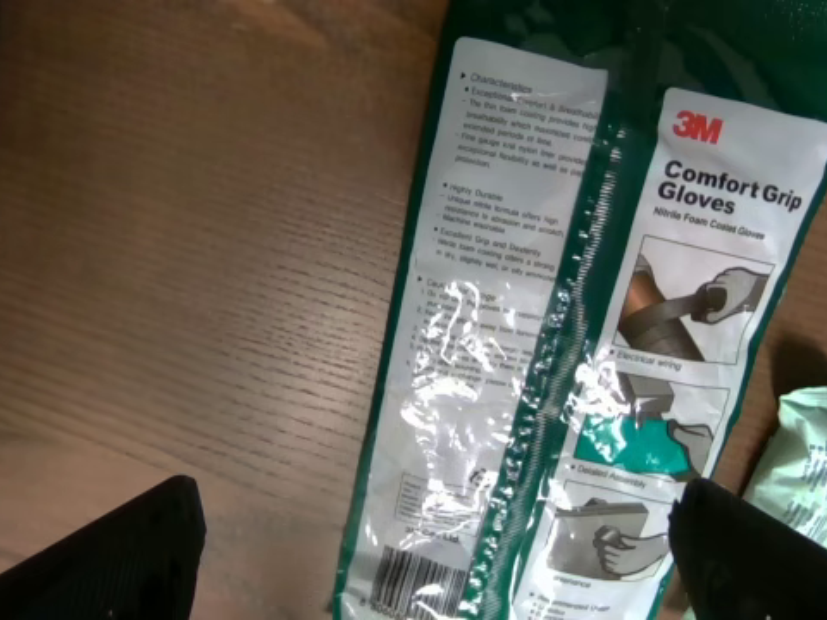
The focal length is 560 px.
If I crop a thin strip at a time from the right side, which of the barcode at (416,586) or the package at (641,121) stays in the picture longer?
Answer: the barcode
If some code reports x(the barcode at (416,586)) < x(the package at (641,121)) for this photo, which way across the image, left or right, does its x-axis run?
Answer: right
